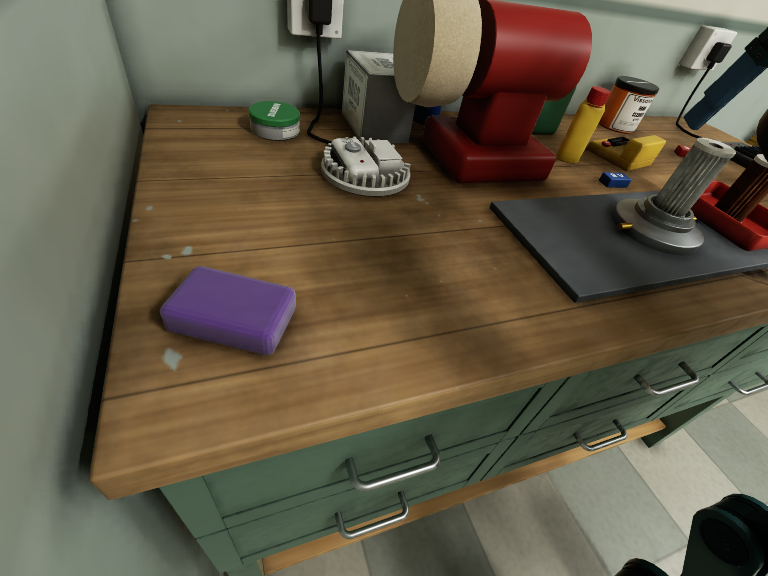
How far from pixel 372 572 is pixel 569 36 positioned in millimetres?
1173

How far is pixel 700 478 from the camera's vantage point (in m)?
1.276

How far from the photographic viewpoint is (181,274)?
39.3 centimetres

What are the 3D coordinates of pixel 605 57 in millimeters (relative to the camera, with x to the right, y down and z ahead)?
(513, -534, 898)

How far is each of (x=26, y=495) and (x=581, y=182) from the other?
79.2 centimetres

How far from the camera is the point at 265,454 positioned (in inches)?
12.14

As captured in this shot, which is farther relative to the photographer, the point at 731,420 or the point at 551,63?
the point at 731,420

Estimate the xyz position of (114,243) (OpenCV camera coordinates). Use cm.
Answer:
(-31.0, -5.1, 44.6)

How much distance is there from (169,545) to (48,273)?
400mm

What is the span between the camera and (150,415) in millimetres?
288

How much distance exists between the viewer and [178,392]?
304mm

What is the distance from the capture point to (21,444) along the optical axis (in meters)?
0.225

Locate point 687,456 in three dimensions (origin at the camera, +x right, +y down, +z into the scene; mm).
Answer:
(1038, 577, 1328)

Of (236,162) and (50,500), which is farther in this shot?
(236,162)

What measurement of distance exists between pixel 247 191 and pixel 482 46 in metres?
0.374

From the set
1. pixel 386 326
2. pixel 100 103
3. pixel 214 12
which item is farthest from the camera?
pixel 214 12

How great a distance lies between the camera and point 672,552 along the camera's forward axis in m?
1.101

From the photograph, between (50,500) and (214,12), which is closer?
(50,500)

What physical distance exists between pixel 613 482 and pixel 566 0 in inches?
51.93

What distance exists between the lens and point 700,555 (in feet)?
2.402

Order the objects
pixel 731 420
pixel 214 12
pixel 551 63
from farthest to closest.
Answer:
pixel 731 420 > pixel 214 12 > pixel 551 63

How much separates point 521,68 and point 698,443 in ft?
4.953

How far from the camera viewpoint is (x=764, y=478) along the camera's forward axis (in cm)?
131.1
